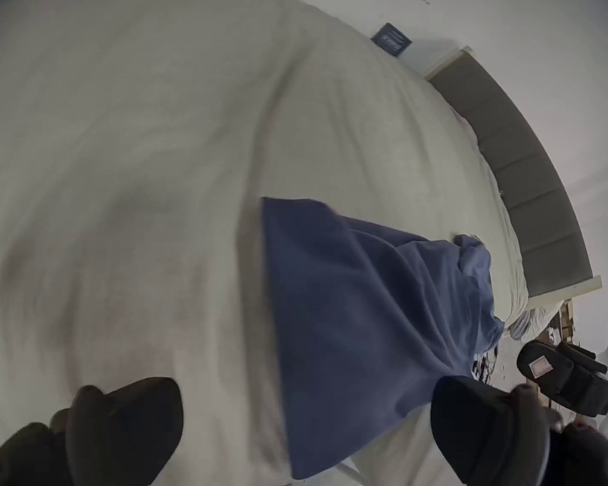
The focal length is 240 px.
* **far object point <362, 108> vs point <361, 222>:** Point <362, 108>.
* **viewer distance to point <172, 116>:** 6 inches.
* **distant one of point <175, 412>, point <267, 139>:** Point <267, 139>.
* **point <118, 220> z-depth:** 4 inches.
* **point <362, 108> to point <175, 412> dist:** 15 inches.
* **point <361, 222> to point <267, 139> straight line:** 4 inches.
